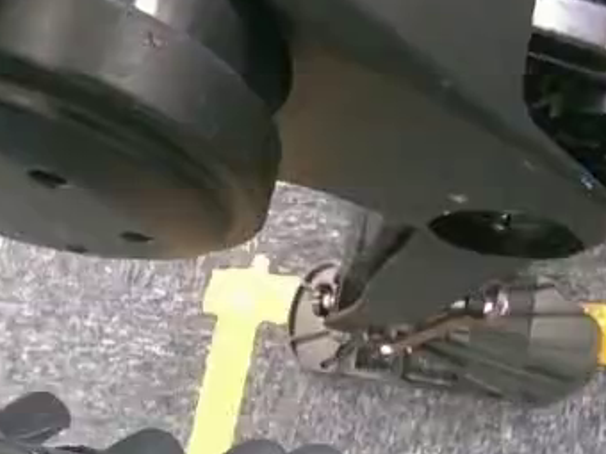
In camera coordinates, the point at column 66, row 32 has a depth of nine centimetres.
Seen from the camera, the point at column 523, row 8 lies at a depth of sixteen centimetres.
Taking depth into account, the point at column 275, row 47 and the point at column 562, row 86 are eight centimetres apart.
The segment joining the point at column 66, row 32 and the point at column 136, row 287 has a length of fifty centimetres.
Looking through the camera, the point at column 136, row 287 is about fifty-eight centimetres away.
